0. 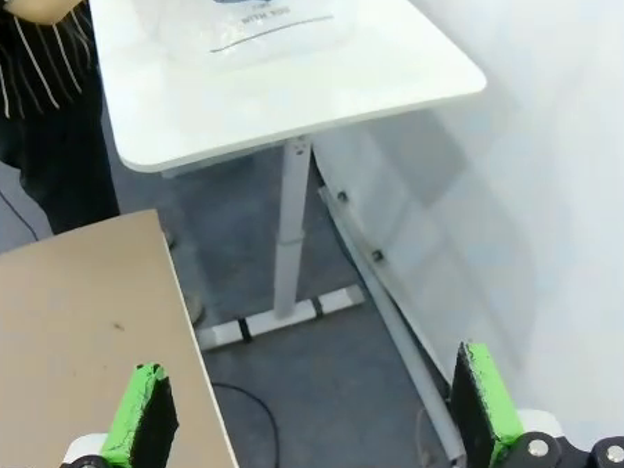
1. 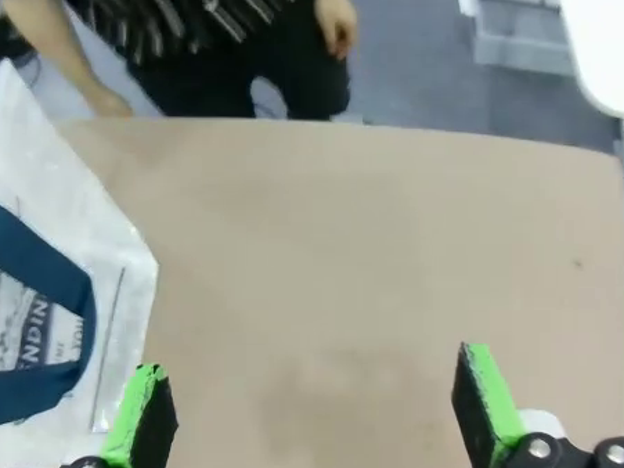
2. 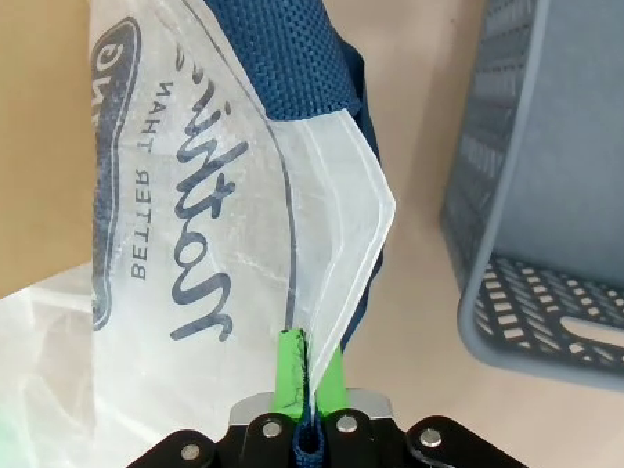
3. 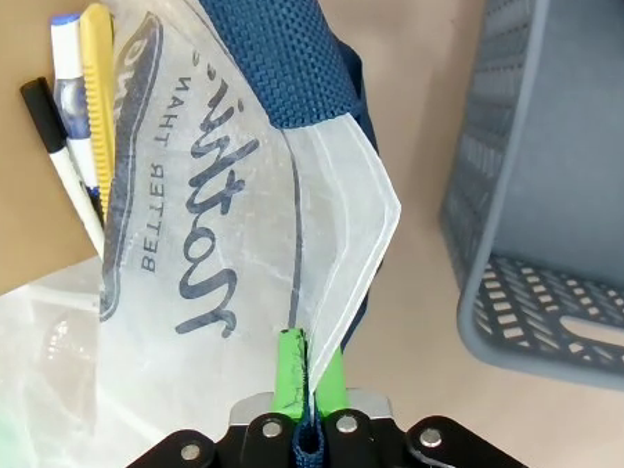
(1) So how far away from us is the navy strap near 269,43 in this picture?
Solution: 4.6 inches
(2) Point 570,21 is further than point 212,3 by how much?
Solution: 6.1 inches
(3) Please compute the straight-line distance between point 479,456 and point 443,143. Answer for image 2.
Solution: 9.3 inches
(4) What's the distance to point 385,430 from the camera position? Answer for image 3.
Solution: 4.2 inches
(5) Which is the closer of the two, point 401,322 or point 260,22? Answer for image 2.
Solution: Point 260,22
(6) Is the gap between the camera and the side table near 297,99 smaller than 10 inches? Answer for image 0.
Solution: No
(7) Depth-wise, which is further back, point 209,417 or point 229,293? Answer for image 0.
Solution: Point 229,293
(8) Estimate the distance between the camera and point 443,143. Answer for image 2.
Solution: 11.8 inches
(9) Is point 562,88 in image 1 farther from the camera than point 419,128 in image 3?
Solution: Yes
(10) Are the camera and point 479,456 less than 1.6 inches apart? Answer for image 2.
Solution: No
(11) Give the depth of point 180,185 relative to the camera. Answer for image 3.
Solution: 5.7 inches
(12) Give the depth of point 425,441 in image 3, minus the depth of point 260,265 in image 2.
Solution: -1.4 inches
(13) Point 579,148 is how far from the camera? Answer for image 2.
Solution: 11.4 inches
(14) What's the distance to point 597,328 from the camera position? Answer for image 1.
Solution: 19.1 inches
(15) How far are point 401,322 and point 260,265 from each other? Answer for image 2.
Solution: 8.6 inches
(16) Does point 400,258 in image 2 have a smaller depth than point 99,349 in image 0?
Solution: Yes
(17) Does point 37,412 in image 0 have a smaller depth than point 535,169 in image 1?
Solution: Yes
